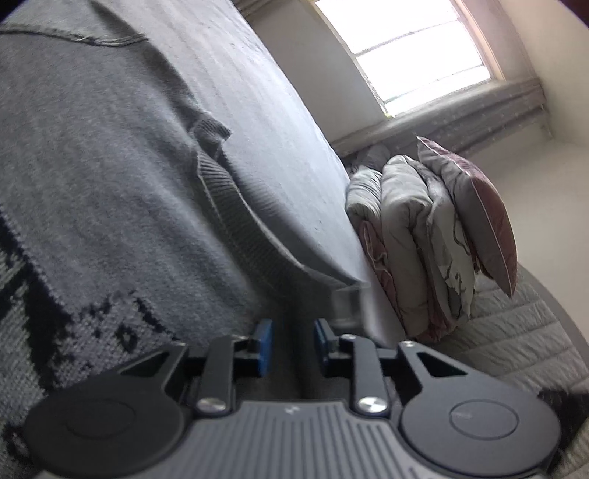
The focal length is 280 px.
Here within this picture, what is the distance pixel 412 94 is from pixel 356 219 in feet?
6.667

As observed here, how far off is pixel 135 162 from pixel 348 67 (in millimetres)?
2318

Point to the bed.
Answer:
(280,122)

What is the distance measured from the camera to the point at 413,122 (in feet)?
5.936

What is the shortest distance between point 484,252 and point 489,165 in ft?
6.093

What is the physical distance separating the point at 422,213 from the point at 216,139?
0.567m

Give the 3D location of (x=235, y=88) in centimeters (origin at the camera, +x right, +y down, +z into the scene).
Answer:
(-8.2, -24.4, 33.4)

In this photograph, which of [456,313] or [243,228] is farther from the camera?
[456,313]

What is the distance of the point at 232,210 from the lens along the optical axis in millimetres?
172

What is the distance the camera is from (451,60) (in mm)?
1688

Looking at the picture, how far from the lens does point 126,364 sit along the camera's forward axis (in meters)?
0.075

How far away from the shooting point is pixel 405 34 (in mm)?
1635

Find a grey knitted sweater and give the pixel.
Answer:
(103, 155)

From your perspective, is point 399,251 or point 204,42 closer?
point 204,42

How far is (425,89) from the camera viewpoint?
190.1cm

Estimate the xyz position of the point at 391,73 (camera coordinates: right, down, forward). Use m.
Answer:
(0.848, -1.606, 1.878)

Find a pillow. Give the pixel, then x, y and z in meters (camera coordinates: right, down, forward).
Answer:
(475, 210), at (0.453, -0.122, 0.570)

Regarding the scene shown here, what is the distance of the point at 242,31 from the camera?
26.47 inches

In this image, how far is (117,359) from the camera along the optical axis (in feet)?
0.248

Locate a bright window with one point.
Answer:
(409, 48)

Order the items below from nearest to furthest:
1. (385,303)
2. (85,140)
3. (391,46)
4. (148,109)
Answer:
1. (85,140)
2. (148,109)
3. (385,303)
4. (391,46)
